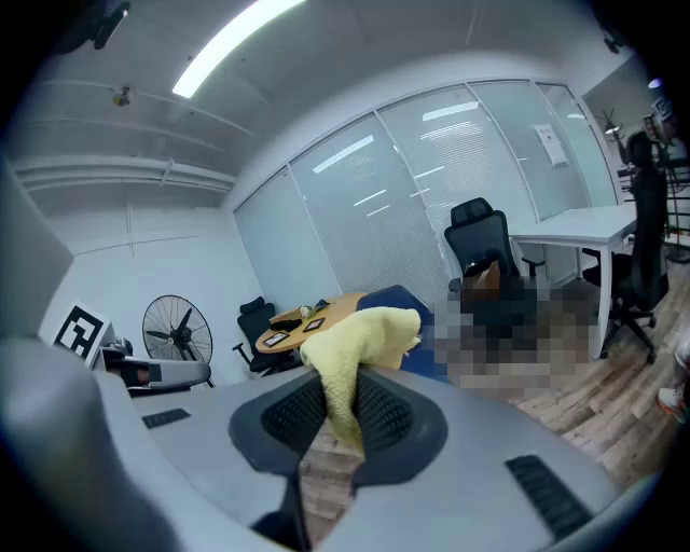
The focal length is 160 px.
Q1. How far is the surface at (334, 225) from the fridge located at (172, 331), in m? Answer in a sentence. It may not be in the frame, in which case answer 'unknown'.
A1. unknown

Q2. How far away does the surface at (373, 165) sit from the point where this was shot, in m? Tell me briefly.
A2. Roughly 1.29 m.

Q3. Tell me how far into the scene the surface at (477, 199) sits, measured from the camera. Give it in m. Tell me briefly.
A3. Around 0.98 m.

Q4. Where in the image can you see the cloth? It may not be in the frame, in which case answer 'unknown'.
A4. (356, 340)

